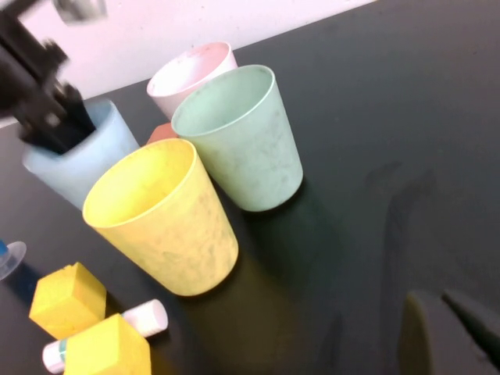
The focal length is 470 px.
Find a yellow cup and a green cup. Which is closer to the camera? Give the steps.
Yellow cup: at (184, 236), depth: about 27.8 cm
Green cup: at (216, 113), depth: about 36.1 cm
Depths: 27.8 < 36.1
Closer: yellow cup
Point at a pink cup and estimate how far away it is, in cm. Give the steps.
Pixel: (204, 62)
Edges: (155, 101), (228, 44)
Span in pixels = sqrt((228 - 155)^2 + (101 - 44)^2) = 93 px
Physical span: about 7.5 cm
Depth = focal length * physical span / span in pixels = 470 * 7.5 / 93 = 37.9 cm
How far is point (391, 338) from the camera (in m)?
0.24
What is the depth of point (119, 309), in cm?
34.1
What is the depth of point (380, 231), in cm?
29.4
